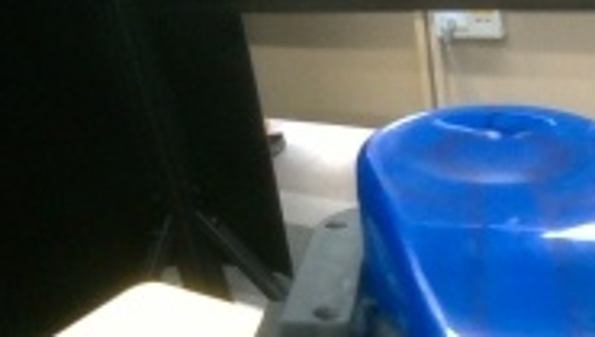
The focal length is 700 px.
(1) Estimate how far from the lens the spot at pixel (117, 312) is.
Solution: Estimated at 67.6 centimeters.
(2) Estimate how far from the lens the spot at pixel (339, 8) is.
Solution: Estimated at 123.1 centimeters.
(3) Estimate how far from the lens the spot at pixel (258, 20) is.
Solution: Estimated at 197.6 centimeters.
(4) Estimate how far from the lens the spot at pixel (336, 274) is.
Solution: Estimated at 8.7 centimeters.
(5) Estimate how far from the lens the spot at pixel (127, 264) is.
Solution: Estimated at 167.1 centimeters.
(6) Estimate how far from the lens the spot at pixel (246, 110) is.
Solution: Estimated at 146.0 centimeters.
